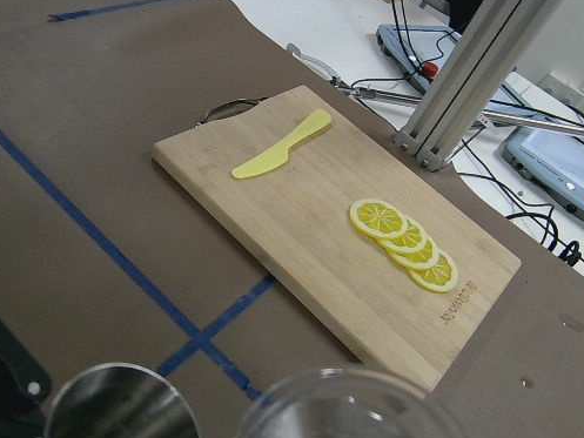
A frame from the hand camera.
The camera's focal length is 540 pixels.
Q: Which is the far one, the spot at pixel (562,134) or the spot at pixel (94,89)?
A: The spot at pixel (562,134)
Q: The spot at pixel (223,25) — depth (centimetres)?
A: Roughly 73.4 cm
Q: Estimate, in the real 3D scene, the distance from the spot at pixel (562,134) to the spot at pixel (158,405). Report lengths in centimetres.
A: Roughly 104.2 cm
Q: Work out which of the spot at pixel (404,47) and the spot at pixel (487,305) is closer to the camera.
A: The spot at pixel (487,305)
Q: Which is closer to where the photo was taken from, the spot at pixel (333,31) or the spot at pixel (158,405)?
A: The spot at pixel (158,405)
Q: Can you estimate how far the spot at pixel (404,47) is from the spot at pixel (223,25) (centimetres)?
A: Roughly 45.0 cm
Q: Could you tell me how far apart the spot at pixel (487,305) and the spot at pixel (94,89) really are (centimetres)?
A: Roughly 45.1 cm
